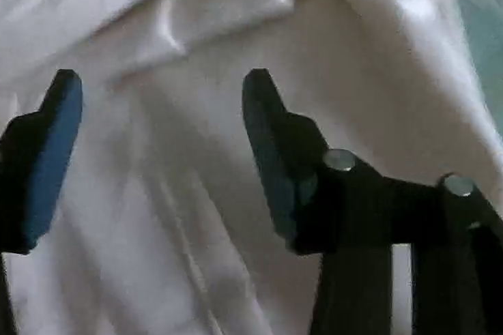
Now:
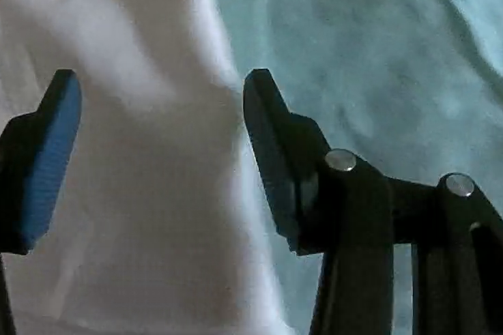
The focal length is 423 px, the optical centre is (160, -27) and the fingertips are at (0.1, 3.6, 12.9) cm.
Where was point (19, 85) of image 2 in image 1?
[196, 237]
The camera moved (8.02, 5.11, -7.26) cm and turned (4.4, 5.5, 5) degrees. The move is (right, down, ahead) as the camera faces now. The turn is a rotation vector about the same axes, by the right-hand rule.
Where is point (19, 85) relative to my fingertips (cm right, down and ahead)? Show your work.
Match in image 1: (196, 237)
Lens distortion: too large to triangulate
Depth ≈ 20.2 cm
Right of the camera ≈ -7.2 cm
Down from the camera ≈ 5.7 cm
From the fingertips = (right, down, depth) − fingertips = (-7.2, 5.7, 20.2) − (0.1, 3.6, 12.9) = (-7.3, 2.1, 7.3) cm
Would closing now pinch that exact spot? no
